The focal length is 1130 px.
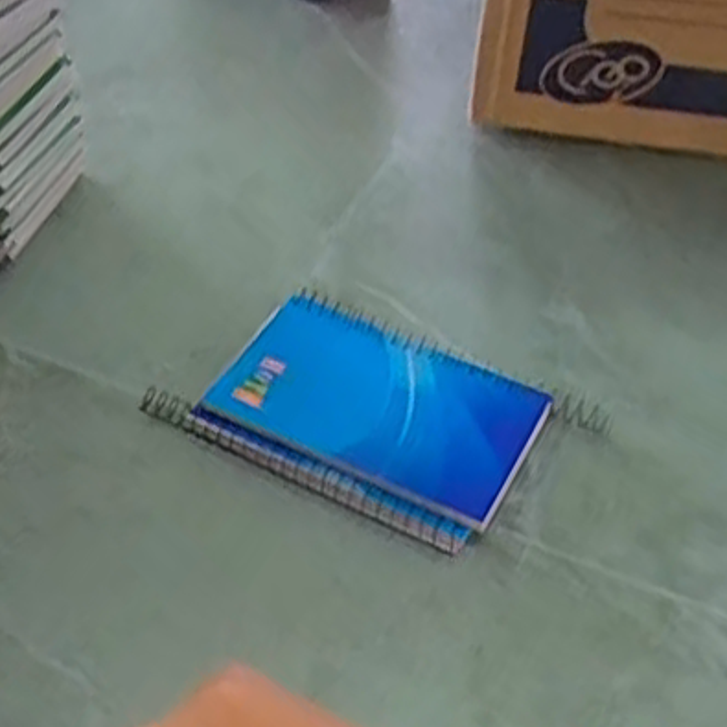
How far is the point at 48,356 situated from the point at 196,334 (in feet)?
0.23

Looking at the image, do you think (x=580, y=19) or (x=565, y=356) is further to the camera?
(x=580, y=19)

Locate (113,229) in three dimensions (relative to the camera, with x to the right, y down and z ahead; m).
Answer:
(-0.137, -0.074, 0.605)

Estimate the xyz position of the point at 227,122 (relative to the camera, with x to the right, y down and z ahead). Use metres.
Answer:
(-0.082, -0.146, 0.671)

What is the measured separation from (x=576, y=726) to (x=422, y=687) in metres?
0.05

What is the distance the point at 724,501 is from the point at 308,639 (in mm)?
181

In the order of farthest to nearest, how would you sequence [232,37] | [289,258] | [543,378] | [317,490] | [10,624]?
1. [232,37]
2. [289,258]
3. [543,378]
4. [317,490]
5. [10,624]

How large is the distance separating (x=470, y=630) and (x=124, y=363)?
207mm

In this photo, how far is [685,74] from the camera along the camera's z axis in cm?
61.0

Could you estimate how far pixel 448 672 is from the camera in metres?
0.42

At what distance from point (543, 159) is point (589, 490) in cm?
23.2

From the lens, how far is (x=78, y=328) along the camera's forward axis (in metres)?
0.55

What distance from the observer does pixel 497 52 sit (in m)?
0.64

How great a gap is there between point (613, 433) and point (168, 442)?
19.2cm

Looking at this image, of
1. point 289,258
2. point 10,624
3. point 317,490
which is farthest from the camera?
point 289,258

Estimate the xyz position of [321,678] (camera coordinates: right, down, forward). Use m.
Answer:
(-0.016, 0.115, 0.420)

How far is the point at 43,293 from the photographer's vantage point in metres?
0.56

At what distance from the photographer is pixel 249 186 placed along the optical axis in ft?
2.05

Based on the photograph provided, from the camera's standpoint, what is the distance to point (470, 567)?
449 millimetres

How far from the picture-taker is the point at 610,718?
1.345 ft

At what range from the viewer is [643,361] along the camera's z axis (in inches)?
21.03

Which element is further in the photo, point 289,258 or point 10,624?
point 289,258

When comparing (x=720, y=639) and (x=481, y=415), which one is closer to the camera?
(x=720, y=639)
